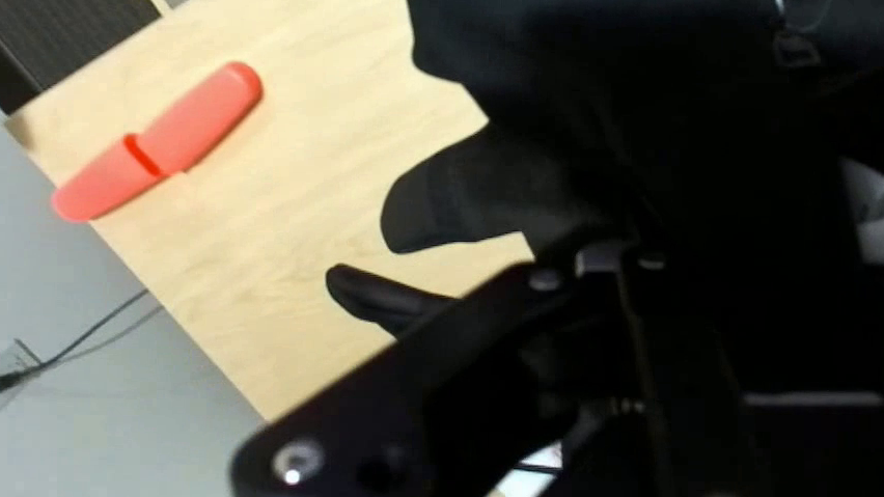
Determine the physical width of the red case near 196,122.
(A) 4.3 centimetres
(B) 8.3 centimetres
-> A
